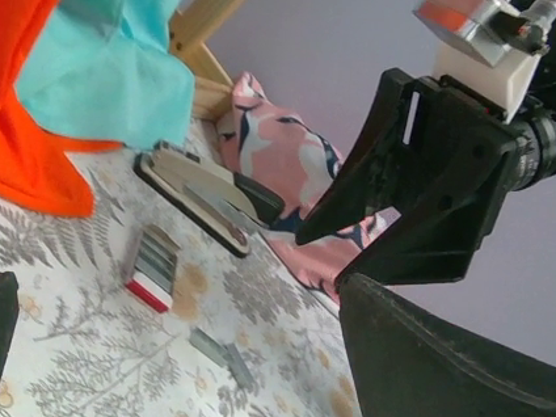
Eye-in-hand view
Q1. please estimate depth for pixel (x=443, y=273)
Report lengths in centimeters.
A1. About 35.9 cm.

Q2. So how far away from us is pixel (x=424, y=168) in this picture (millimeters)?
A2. 368 mm from the camera.

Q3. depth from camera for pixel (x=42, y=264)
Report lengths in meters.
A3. 0.350 m from the camera.

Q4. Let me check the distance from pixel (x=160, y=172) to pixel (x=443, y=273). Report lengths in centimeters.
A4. About 28.4 cm.

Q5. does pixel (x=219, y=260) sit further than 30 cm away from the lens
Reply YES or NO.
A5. YES

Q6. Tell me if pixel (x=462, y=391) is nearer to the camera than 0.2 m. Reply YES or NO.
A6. YES

